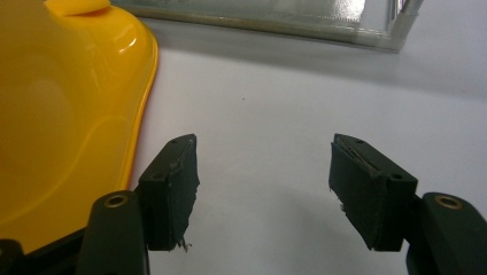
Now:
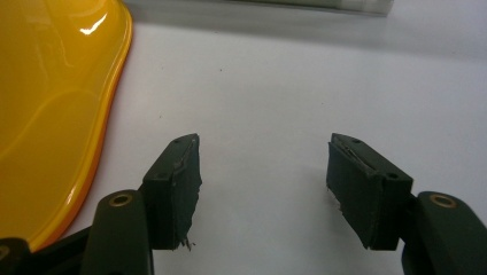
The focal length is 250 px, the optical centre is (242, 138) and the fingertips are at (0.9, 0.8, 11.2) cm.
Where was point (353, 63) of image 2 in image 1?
[368, 97]
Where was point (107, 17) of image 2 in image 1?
[136, 42]
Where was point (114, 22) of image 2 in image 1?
[142, 46]
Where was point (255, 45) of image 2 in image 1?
[275, 75]
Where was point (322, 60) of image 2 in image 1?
[338, 92]
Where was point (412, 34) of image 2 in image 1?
[424, 72]
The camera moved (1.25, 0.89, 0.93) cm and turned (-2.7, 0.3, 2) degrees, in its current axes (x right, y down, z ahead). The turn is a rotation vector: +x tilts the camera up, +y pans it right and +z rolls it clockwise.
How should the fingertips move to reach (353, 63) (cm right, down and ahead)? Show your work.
Same point in image 1: (368, 97)
Lens distortion: small
Corrected for the turn = (368, 97) rotated by (2.7, -0.3, -2) degrees = (366, 81)
Parallax in y = 81 - 63 = 18 px
Pixels from centre = 81 - 138 = -57 px
Depth = (focal length * move down - pixels from centre * move ahead) / parallax = (250 * 0.89 - (-57) * 0.93) / 18 = (222.5 - (-53.01)) / 18 = 275.51 / 18 = 15.3 cm
Right of the camera = (x - centre x) * depth / focal length = (353 - 242) * 15.3 / 250 = 6.8 cm
Down from the camera = (y - centre y) * depth / focal length = (63 - 138) * 15.3 / 250 = -4.6 cm
Offset = (right, down, depth) - fingertips = (6.8, -4.6, 15.3) - (0.9, 0.8, 11.2) = (5.9, -5.4, 4.1) cm
Between the fingers? no
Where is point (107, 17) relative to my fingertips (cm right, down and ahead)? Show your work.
Same point in image 1: (136, 42)
Lens distortion: small
Corrected for the turn = (136, 42) rotated by (2.7, -0.3, -2) degrees = (129, 32)
Parallax in x = 129 - 107 = 22 px
Pixels from centre = 129 - 242 = -113 px
Depth = (focal length * move right - pixels from centre * move ahead) / parallax = (250 * 1.25 - (-113) * 0.93) / 22 = (312.5 - (-105.09)) / 22 = 417.59 / 22 = 19.0 cm
Right of the camera ≈ -10.4 cm
Down from the camera ≈ -9.3 cm
Offset = (right, down, depth) - fingertips = (-10.4, -9.3, 19.0) - (0.9, 0.8, 11.2) = (-11.3, -10.1, 7.8) cm
Between the fingers? no
